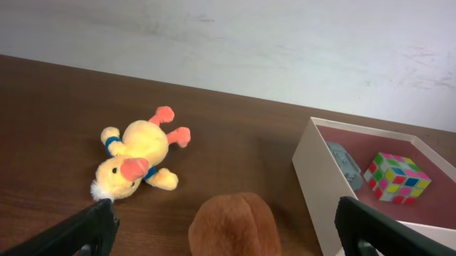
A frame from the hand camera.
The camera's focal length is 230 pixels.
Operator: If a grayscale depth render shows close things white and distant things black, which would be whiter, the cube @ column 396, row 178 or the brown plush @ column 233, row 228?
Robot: The brown plush
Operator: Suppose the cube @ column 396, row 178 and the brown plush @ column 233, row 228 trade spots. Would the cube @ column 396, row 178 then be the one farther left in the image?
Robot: Yes
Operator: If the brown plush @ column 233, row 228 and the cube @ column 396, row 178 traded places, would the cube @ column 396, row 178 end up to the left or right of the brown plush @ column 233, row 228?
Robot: Left
